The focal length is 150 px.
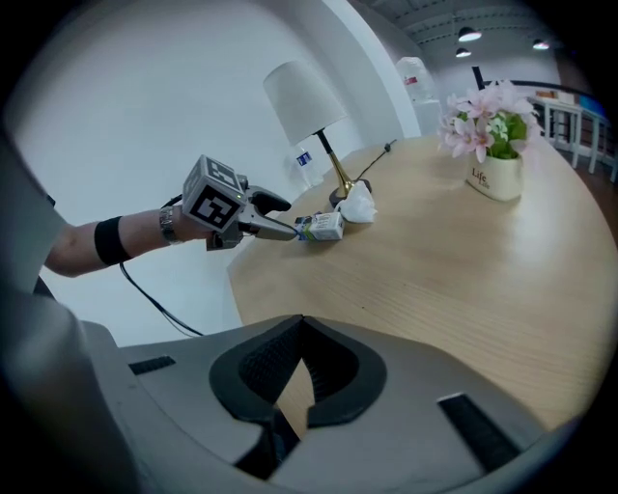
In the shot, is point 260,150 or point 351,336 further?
point 260,150

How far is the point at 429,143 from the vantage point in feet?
1.323

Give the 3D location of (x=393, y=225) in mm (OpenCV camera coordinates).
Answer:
(168, -40, 259)

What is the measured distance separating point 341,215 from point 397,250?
0.141 meters

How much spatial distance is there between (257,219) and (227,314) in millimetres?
621

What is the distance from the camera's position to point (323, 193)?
22.03 inches

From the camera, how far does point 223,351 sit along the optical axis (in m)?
0.056

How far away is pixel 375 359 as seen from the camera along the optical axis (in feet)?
0.175

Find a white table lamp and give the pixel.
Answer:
(304, 101)

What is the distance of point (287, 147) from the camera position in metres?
0.613

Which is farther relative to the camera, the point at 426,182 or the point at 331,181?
the point at 331,181

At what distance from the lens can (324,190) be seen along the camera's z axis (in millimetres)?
575

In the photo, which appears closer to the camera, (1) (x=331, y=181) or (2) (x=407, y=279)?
(2) (x=407, y=279)

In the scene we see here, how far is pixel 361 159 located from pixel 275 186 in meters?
0.432

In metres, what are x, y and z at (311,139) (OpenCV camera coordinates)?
(0.022, -0.561, 0.671)

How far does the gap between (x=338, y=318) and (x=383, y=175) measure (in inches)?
17.54

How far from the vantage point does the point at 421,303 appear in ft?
0.483

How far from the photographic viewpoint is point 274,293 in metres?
0.308
